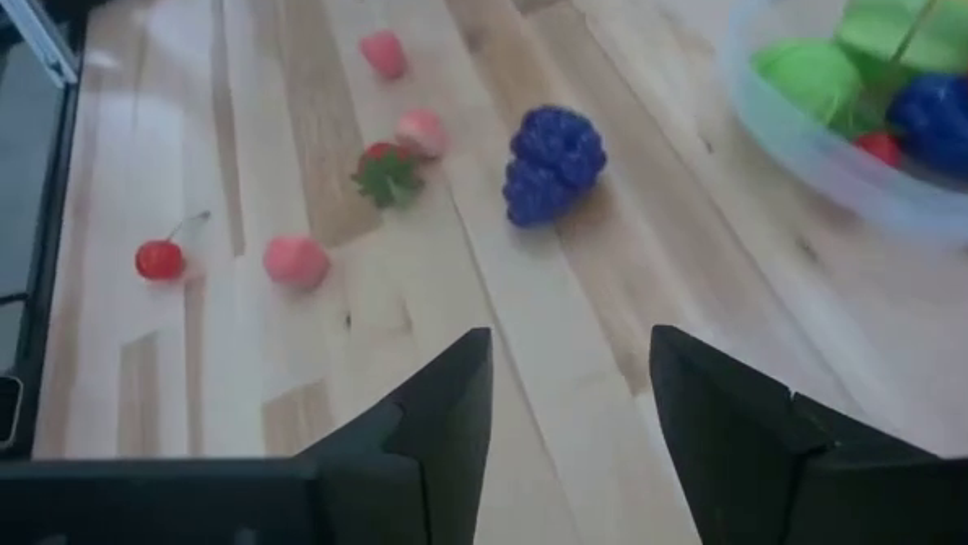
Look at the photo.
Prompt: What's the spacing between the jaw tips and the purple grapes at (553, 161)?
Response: 156 millimeters.

